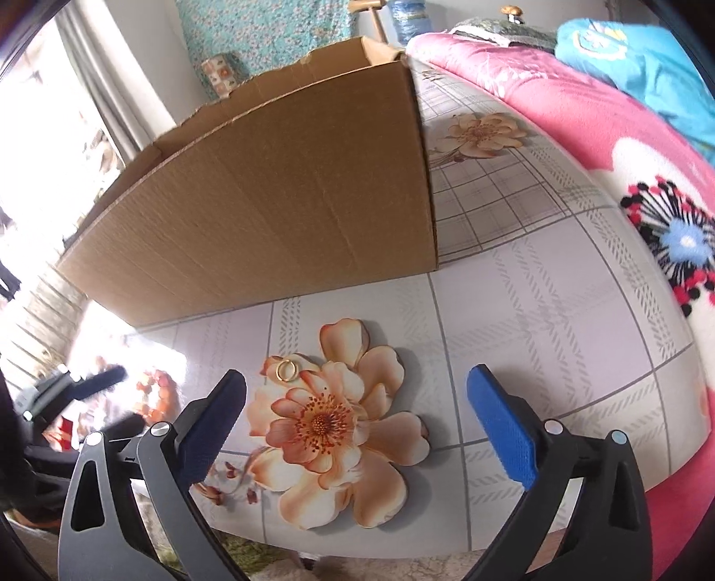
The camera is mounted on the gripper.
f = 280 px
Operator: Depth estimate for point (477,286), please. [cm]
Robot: 13.5 centimeters
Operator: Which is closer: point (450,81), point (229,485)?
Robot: point (229,485)
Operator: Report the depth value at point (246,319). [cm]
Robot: 17.5 centimeters
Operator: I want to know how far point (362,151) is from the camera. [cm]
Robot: 8.7 centimeters
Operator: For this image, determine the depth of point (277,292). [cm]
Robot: 16.6 centimeters
